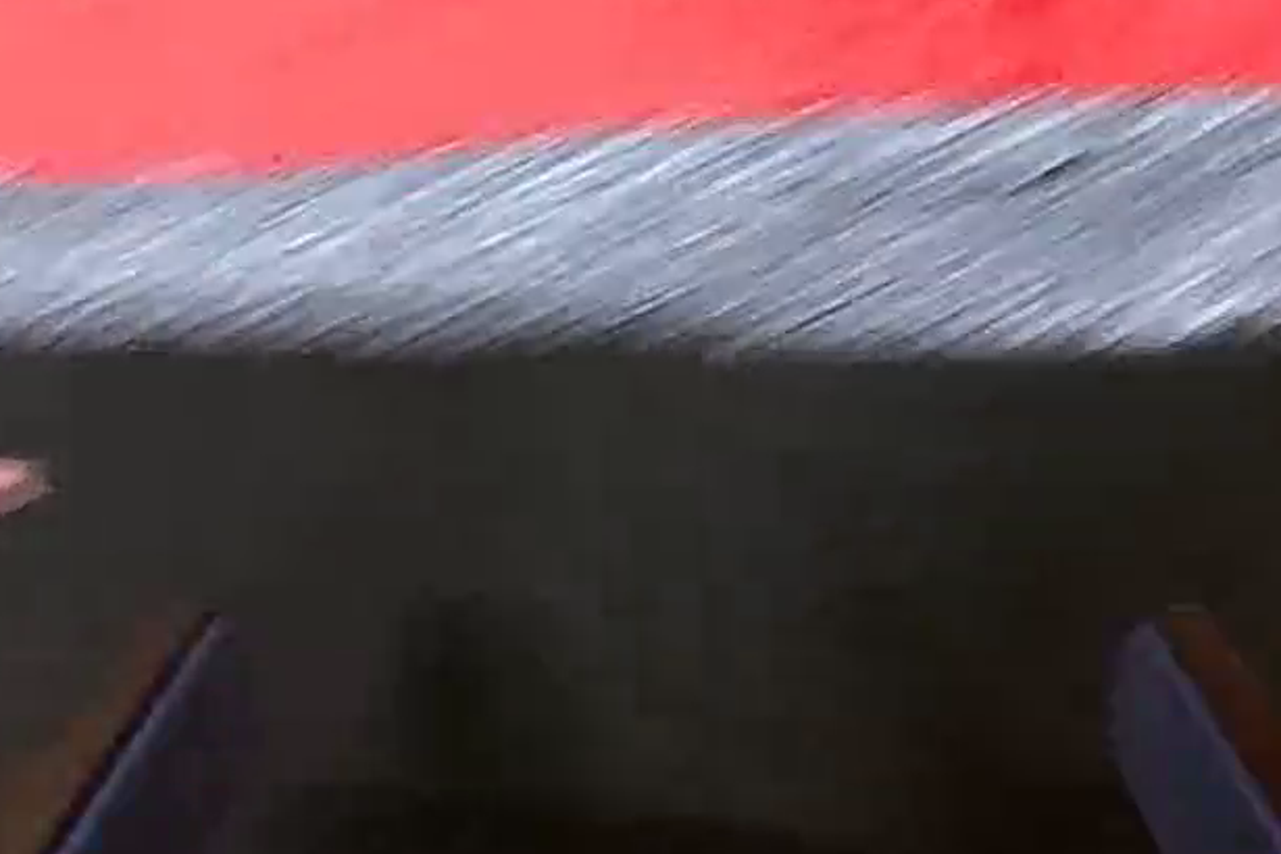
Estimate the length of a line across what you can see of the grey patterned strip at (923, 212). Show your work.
Actual span ≈ 3.7 cm
Endpoints: (921, 114), (927, 356)
Span in the image = √((927 - 921)² + (356 - 114)²) = 242 px
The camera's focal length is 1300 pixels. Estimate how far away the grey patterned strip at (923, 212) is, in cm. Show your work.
Distance from the camera = focal length × actual span / span in the image = 1300 × 3.7 / 242 = 19.9 cm
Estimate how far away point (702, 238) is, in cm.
19.0
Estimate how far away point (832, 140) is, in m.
0.192
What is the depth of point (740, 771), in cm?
16.4
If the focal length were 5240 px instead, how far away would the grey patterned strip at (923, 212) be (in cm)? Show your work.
Distance from the camera = focal length × actual span / span in the image = 5240 × 3.7 / 242 = 80.1 cm
